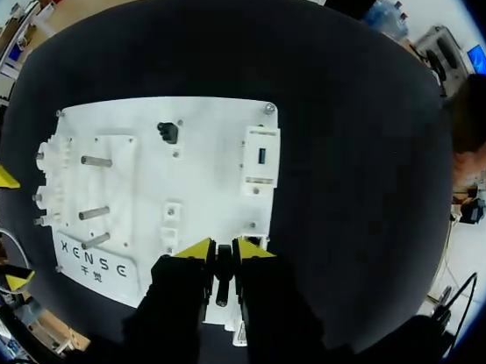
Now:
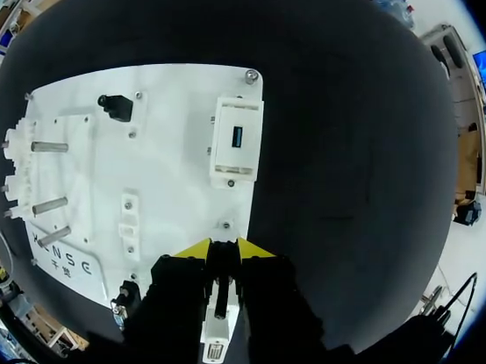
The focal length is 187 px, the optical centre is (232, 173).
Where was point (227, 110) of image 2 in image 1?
[253, 135]
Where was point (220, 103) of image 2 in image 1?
[248, 131]
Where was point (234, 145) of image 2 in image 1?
[260, 162]
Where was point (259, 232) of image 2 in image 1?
[277, 231]
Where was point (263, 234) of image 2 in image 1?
[281, 233]
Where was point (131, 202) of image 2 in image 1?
[173, 209]
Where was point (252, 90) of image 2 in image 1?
[269, 119]
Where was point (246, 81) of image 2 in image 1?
[265, 112]
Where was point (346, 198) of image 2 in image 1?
[347, 201]
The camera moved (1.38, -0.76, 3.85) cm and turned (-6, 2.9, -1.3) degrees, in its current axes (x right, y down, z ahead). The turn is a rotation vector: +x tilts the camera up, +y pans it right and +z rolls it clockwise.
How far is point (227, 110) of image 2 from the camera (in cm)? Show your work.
Match in image 1: (253, 135)
Lens distortion: small
Corrected for the turn = (253, 135) rotated by (6, -2.9, 1.3) degrees = (245, 115)
Parallax in x = 245 - 227 = 18 px
Pixels from centre = 245 - 232 = 13 px
Depth = (focal length * move right - pixels from centre * move ahead) / parallax = (187 * 1.38 - 13 * 3.85) / 18 = (258.06 - 50.05) / 18 = 208.01 / 18 = 11.6 cm
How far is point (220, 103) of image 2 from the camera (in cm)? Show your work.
Match in image 1: (248, 131)
Lens distortion: small
Corrected for the turn = (248, 131) rotated by (6, -2.9, 1.3) degrees = (240, 110)
Parallax in x = 240 - 220 = 20 px
Pixels from centre = 240 - 232 = 8 px
Depth = (focal length * move right - pixels from centre * move ahead) / parallax = (187 * 1.38 - 8 * 3.85) / 20 = (258.06 - 30.8) / 20 = 227.26 / 20 = 11.4 cm
